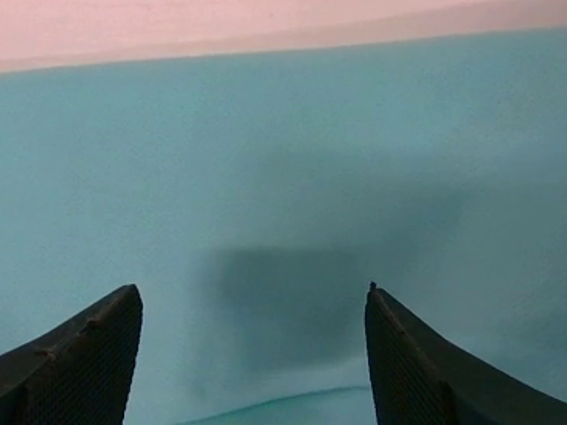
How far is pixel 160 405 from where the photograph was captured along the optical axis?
7.70 inches

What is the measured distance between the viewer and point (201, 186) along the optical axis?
188mm

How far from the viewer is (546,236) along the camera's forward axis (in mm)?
174

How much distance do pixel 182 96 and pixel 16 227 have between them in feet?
0.23

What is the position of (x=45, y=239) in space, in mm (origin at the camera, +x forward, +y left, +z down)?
(196, 77, 9)

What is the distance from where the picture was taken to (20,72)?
195 mm

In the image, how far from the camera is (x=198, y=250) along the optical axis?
0.19 meters

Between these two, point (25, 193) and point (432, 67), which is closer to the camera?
point (432, 67)

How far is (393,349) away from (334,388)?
3.09 inches

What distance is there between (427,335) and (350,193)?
76 mm

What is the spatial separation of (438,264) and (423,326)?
6.4cm

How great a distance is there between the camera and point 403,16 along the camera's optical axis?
177 mm

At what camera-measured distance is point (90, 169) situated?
19.3 cm

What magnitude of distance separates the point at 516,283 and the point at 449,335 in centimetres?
2.5

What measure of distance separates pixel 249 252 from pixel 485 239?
70 mm

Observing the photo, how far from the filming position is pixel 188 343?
0.19 meters

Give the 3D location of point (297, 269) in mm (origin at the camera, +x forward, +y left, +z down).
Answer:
(185, -4, 17)

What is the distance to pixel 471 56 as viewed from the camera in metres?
0.17

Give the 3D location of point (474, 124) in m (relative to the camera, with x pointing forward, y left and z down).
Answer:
(0.175, -0.054, -0.025)
